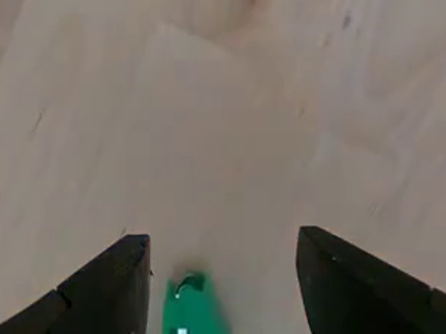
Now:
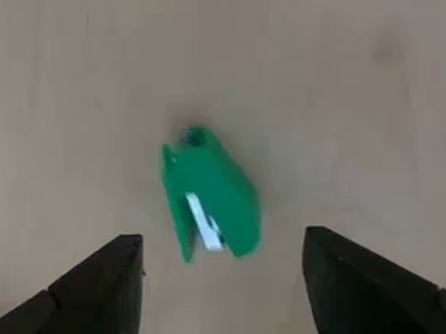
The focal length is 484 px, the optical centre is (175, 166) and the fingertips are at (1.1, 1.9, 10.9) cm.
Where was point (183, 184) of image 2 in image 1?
[179, 317]
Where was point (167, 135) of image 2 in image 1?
[172, 273]
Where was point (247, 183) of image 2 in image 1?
[227, 327]
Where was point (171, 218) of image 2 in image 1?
out of view
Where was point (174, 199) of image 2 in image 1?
[167, 330]
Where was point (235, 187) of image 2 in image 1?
[219, 326]
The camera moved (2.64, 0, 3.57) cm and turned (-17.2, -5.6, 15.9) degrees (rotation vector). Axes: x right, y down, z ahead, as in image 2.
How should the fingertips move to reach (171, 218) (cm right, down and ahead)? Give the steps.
Match in image 1: out of view, so can't triangulate
Depth ~ 16.0 cm
Right of the camera = (x - centre x) * depth / focal length = (171 - 175) * 16.0 / 484 = -0.1 cm
Down from the camera = (y - centre y) * depth / focal length = (218 - 166) * 16.0 / 484 = 1.7 cm
From the fingertips = (right, down, depth) - fingertips = (-0.1, 1.7, 16.0) - (1.1, 1.9, 10.9) = (-1.2, -0.2, 5.1) cm
If I closed now, would that point be between the fingertips? no
